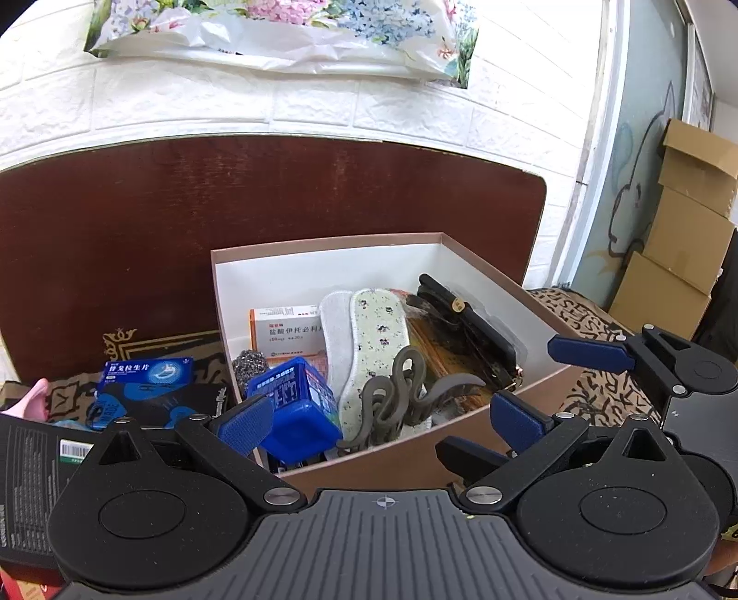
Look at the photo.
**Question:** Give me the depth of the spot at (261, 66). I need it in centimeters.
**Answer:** 26.6

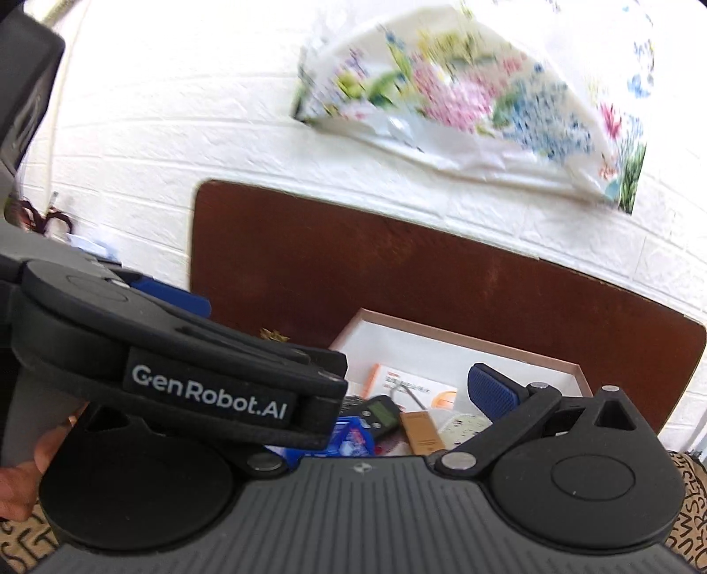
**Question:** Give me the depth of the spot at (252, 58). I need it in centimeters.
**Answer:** 39.5

